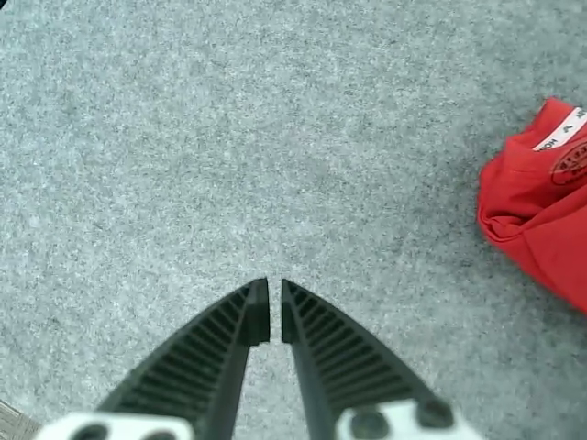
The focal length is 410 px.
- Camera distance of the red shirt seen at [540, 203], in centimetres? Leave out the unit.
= 24.6
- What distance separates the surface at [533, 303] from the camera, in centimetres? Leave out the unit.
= 26.4
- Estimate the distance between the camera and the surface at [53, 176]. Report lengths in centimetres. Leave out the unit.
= 32.8
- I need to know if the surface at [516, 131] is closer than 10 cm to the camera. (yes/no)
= no
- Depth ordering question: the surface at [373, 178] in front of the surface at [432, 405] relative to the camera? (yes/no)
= no
